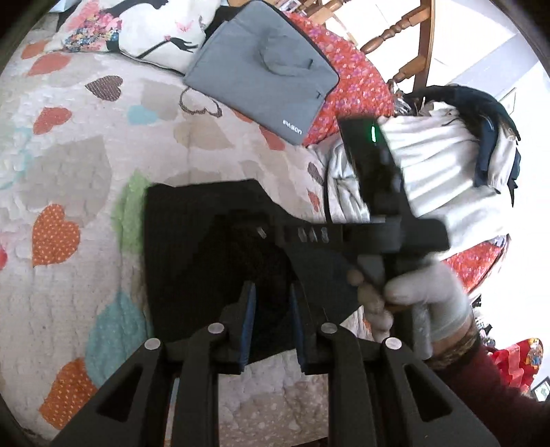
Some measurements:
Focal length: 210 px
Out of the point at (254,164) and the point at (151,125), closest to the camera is the point at (151,125).
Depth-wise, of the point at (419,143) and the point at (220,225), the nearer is the point at (220,225).
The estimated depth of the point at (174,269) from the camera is 168 millimeters.
